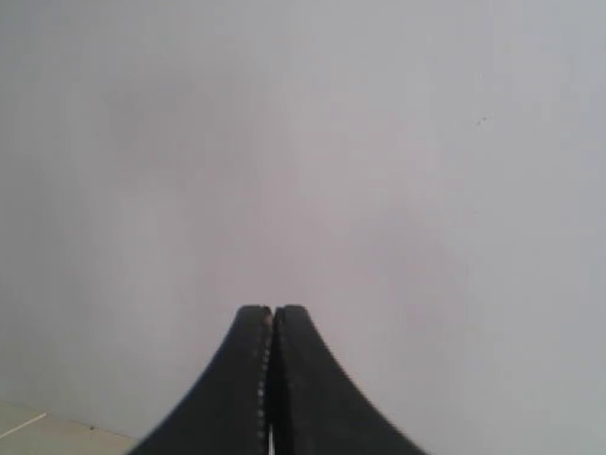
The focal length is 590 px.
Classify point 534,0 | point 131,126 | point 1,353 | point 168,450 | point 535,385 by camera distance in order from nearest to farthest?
point 168,450 → point 534,0 → point 535,385 → point 131,126 → point 1,353

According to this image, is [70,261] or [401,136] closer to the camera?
[401,136]

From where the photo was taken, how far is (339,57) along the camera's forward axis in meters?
0.710

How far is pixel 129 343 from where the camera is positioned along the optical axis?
37.95 inches

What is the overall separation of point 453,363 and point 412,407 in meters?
0.086

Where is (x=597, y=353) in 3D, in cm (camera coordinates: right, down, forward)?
(31.7, 13.5, 67.7)

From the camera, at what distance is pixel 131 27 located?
32.35 inches

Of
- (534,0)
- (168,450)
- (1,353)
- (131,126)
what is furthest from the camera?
(1,353)

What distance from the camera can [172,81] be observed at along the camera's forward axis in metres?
0.817

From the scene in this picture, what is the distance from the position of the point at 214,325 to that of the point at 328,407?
32.43 inches

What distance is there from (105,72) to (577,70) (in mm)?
631

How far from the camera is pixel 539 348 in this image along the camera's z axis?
2.299 ft

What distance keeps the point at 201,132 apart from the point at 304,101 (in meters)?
0.165

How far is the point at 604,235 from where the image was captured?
2.113ft

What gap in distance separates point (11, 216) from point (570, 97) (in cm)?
88.6

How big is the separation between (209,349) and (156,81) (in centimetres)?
40.5

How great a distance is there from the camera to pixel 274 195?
31.21 inches

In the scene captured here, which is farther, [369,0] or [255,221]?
[255,221]

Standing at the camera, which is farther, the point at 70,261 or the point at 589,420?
the point at 70,261

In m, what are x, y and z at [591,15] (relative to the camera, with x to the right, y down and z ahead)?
(0.286, -0.212, 0.597)

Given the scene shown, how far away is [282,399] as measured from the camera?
95 mm

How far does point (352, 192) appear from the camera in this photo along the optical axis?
2.446 ft

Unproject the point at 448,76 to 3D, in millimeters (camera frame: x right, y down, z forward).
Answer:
(162, -170, 665)
